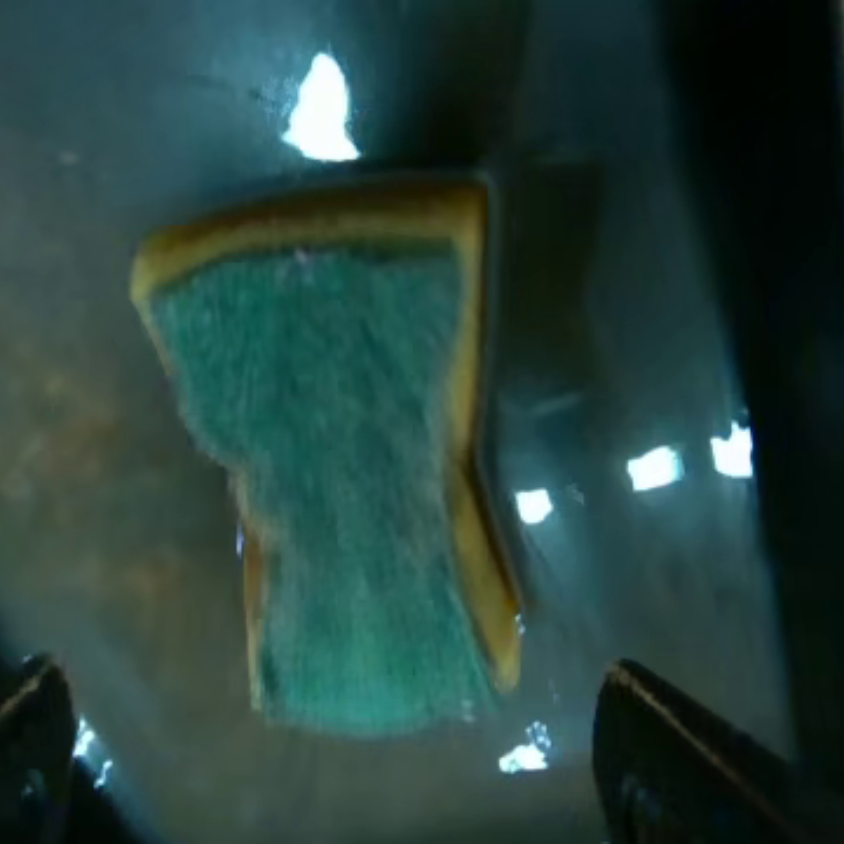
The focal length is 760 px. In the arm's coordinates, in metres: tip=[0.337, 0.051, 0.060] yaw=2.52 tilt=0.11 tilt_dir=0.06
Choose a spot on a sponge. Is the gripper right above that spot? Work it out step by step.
Sponge: at (350, 470)
Spot straight below the gripper: (349, 533)
Error right in the image ≈ 0.000 m
Error up in the image ≈ 0.012 m
Image right, in the arm's axes = (cos(yaw), sin(yaw)) = (cos(2.52), sin(2.52)) = (-0.813, 0.582)
Image up, in the arm's axes = (-sin(yaw), cos(yaw)) = (-0.582, -0.813)
Move = error right × image right + error up × image up = 0.000 × (-0.813, 0.582) + 0.012 × (-0.582, -0.813) = (-0.007, -0.010) m
Goal = tip + move = (0.337, 0.051) + (-0.007, -0.010) = (0.330, 0.041) m
Distance to move = √((-0.007)² + (-0.010)²) = 0.012 m
Lined up (within 0.02 m)? 0.012 < 0.02, so yes
